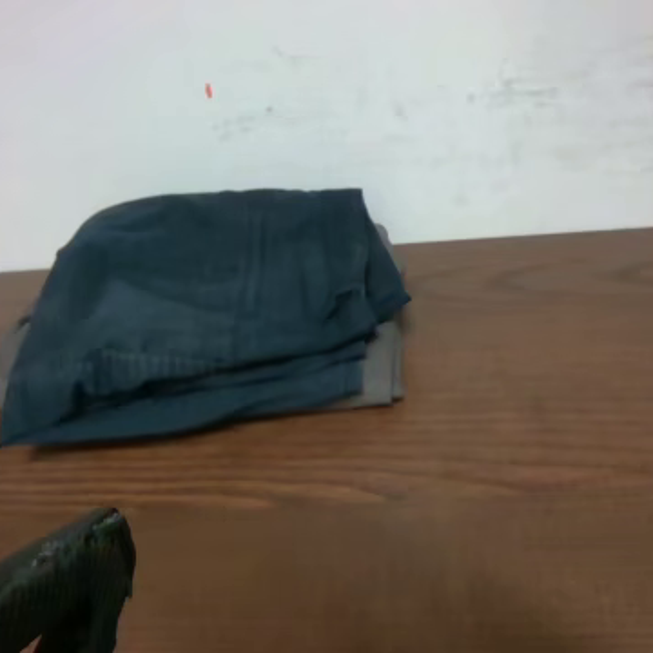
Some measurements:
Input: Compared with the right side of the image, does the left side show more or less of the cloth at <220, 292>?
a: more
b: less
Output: a
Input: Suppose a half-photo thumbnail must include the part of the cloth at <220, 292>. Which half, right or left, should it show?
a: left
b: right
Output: a
